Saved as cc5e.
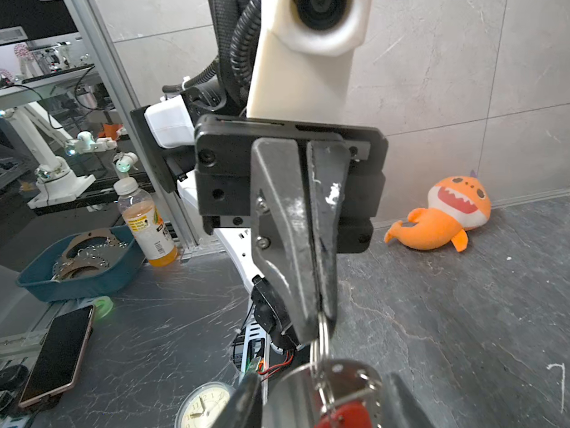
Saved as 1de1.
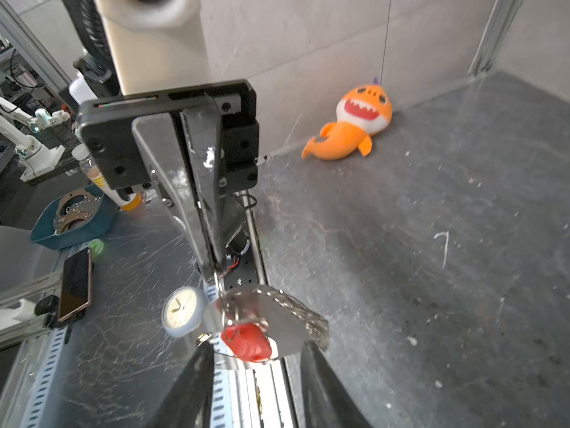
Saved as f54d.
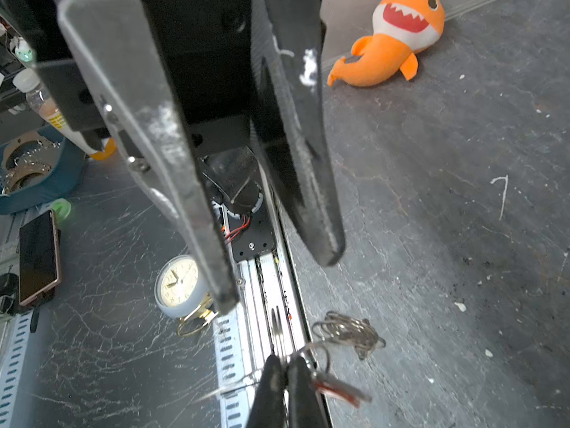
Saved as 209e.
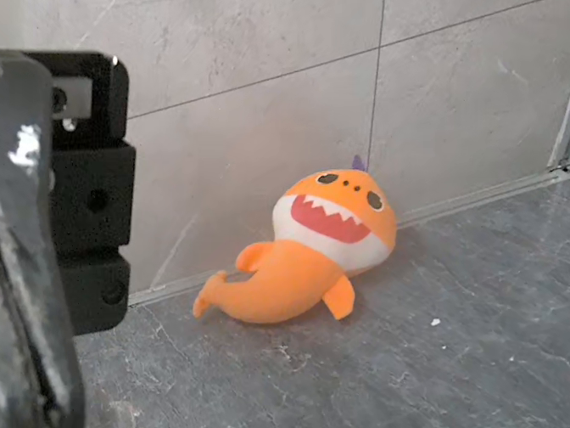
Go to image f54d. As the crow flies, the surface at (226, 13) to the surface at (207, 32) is 0.01 metres.
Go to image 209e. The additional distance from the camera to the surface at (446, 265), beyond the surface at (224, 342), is 0.10 metres.
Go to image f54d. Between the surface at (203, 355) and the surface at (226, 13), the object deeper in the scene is the surface at (203, 355).
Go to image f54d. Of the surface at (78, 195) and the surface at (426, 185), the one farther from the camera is the surface at (78, 195).
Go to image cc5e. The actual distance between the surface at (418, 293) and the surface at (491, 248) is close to 0.19 metres.
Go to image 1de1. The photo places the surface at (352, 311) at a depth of 0.41 metres.
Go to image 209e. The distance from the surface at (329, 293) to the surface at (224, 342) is 0.12 metres.
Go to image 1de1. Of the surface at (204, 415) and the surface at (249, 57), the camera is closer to the surface at (204, 415).
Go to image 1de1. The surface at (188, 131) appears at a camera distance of 0.11 metres.
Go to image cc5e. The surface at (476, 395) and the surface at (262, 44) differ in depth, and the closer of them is the surface at (262, 44).
